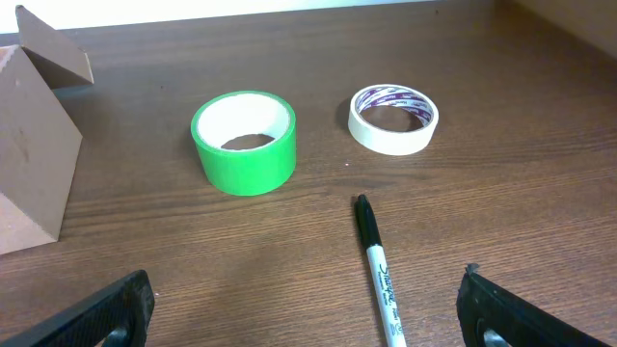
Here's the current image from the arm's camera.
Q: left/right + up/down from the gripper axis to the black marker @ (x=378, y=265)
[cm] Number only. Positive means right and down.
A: 5.1, 8.2
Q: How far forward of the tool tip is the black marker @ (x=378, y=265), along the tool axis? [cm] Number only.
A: 10.4
